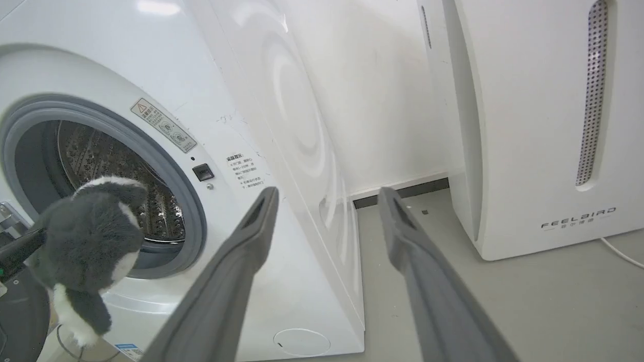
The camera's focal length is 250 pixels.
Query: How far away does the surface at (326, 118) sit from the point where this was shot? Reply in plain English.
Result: Approximately 0.800 m.
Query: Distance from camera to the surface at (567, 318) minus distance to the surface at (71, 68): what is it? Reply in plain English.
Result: 0.164 m farther.
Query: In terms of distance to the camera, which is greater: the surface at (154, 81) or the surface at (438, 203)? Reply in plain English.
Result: Probably the surface at (438, 203).
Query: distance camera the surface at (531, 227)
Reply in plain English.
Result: The camera is 0.516 m from the surface at (531, 227).
